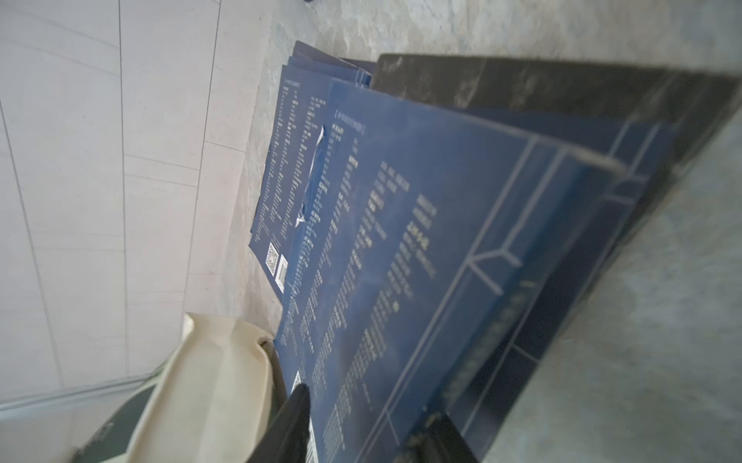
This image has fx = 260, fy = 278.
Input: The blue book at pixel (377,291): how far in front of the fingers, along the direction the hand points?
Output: 12 mm
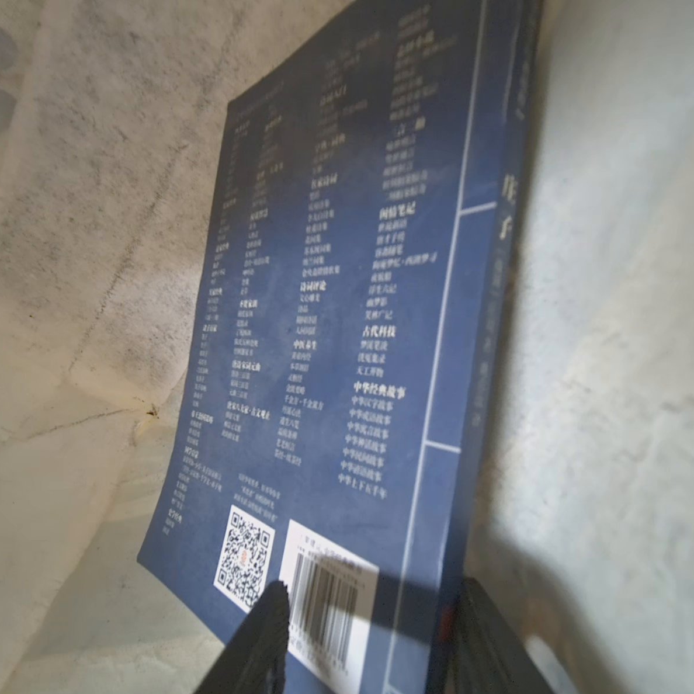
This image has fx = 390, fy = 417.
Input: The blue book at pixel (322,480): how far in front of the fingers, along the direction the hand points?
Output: 26 mm
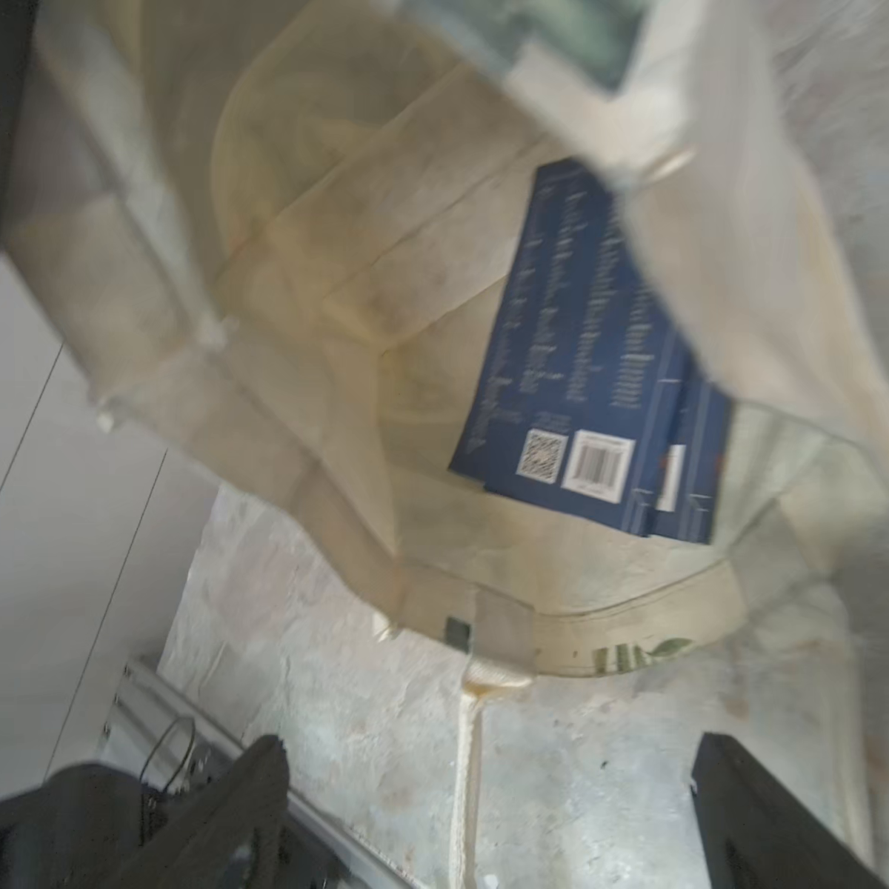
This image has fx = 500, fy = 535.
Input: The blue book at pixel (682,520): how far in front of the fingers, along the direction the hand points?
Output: 126 mm
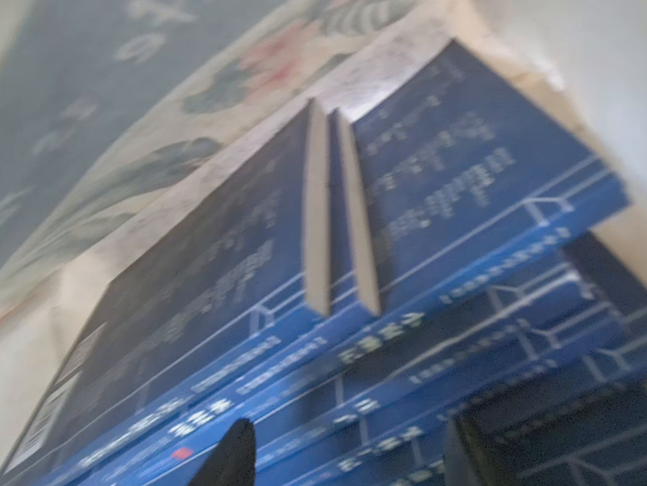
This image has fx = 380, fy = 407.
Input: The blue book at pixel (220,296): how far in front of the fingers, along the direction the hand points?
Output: 35 mm
